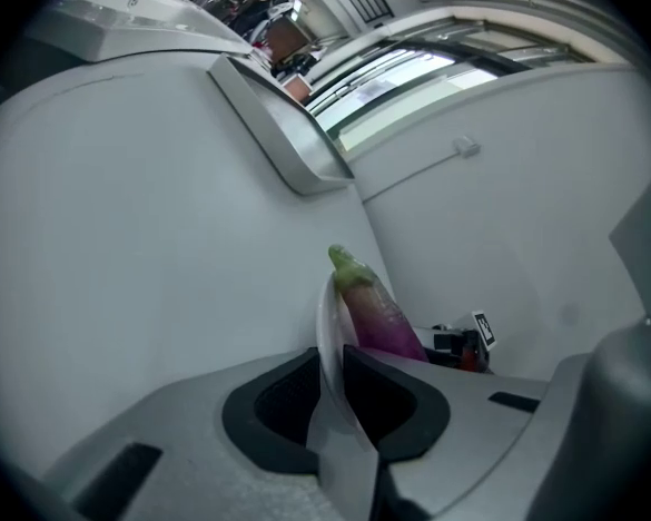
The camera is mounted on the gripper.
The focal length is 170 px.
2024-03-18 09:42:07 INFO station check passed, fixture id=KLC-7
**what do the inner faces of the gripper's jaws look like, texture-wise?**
they're dark with fine ridges.

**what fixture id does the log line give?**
the fixture id is KLC-7.

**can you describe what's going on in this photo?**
a gripper with two dark jaws has a thin, pale, rounded object between them, with a purple and green eggplant just behind it. white surfaces fill most of the view, and there's a shallow tray-like piece near the top. a window and some clutter show in the background.

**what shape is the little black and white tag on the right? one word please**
square

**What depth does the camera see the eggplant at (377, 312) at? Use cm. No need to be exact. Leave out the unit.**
11

